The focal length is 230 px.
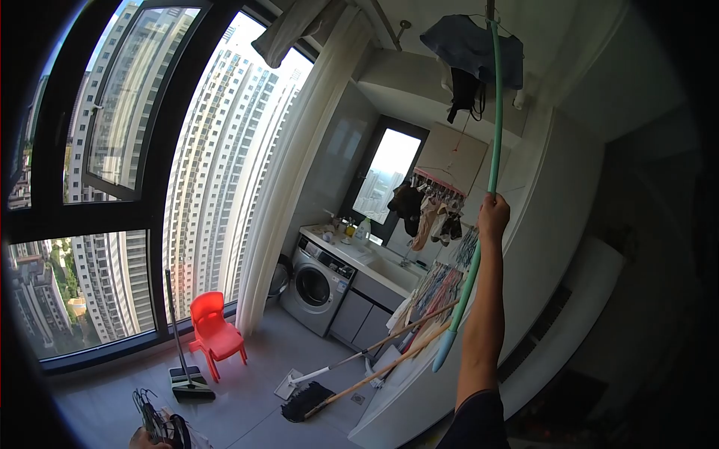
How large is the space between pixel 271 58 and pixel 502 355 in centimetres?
139.8

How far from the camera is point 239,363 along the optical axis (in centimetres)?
130.9

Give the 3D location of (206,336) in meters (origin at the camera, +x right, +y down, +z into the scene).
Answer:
(-0.957, 0.702, 1.067)

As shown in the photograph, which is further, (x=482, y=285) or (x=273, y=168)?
(x=273, y=168)

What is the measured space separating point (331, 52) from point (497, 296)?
135.9 cm

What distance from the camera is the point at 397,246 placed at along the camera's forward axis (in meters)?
2.316

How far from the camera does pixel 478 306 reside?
0.367 metres

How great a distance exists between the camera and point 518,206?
733mm

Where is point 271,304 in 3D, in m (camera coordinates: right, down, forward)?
(-0.878, 0.790, 2.049)

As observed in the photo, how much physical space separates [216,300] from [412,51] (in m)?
2.030

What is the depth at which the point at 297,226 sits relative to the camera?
1964mm

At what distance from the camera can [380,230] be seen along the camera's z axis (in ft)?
7.343

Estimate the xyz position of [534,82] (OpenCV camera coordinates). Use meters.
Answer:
(1.059, -0.859, 0.891)

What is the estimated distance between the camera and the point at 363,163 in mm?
2358

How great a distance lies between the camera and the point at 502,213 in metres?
0.392

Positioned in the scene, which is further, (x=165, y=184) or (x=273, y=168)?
(x=273, y=168)

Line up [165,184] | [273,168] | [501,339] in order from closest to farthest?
1. [501,339]
2. [165,184]
3. [273,168]

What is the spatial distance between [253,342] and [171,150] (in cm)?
153.5

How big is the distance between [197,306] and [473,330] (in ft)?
4.603

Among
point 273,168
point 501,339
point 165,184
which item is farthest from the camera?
point 273,168

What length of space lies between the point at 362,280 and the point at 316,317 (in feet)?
1.903

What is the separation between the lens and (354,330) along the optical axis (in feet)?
6.174
